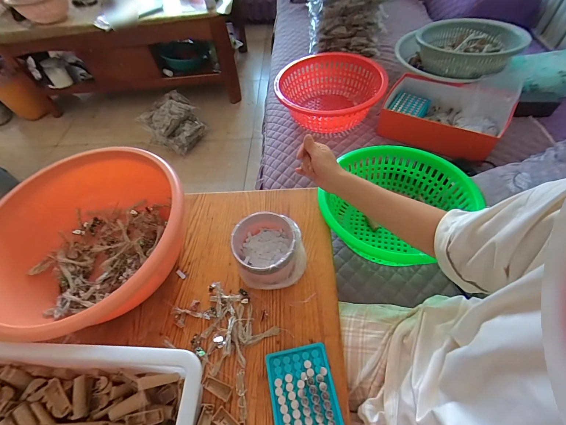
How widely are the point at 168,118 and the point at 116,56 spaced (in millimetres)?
519

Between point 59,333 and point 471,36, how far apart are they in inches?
49.89

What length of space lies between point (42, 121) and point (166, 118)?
3.603 feet

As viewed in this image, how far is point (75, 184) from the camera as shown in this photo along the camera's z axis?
59.6cm

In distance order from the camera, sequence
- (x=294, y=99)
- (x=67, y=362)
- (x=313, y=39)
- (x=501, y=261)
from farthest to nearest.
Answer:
1. (x=313, y=39)
2. (x=294, y=99)
3. (x=67, y=362)
4. (x=501, y=261)

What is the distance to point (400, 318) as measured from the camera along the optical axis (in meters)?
0.493

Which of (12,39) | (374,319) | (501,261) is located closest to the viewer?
(501,261)

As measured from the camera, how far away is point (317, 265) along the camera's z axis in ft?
1.764

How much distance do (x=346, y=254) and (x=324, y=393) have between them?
303 millimetres

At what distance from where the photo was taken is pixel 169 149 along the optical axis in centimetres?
151.5

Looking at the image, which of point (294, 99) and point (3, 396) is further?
point (294, 99)

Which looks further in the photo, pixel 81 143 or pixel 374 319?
pixel 81 143

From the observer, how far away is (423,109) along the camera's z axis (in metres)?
0.837

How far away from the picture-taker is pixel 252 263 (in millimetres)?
527

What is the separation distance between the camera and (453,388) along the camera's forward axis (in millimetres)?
320

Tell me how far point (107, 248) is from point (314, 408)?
0.487 metres

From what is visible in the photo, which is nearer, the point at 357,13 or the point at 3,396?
the point at 3,396

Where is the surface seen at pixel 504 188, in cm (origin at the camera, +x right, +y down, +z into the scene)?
(45.2, -5.0, 56.6)

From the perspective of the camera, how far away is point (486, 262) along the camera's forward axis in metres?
0.328

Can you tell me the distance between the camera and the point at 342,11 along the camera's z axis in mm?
1010

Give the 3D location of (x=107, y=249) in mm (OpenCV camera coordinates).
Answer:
(-367, 77, 578)

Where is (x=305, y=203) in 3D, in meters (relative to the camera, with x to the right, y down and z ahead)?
(0.051, -0.020, 0.632)

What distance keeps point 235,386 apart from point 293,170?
55.2 cm
